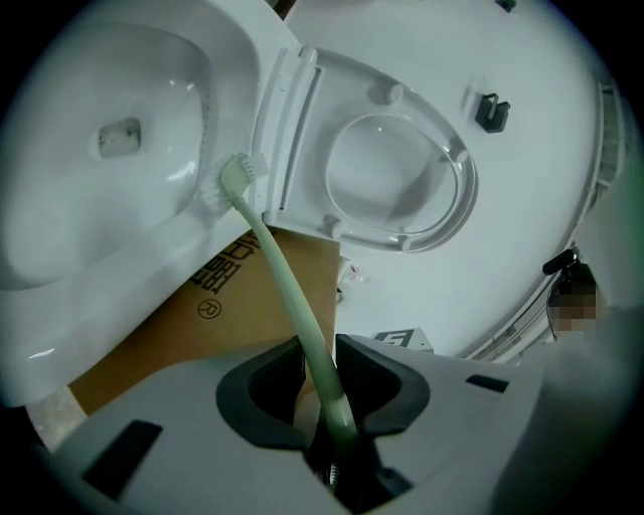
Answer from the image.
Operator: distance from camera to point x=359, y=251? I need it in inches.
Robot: 25 inches
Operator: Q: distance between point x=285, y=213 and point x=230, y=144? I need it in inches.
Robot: 8 inches
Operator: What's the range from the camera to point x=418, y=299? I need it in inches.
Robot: 30 inches
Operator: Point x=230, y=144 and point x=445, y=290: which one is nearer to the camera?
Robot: point x=230, y=144
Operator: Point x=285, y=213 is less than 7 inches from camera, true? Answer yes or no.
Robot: no
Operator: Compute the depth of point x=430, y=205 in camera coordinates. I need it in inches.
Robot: 14 inches
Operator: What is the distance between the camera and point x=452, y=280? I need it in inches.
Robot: 27 inches
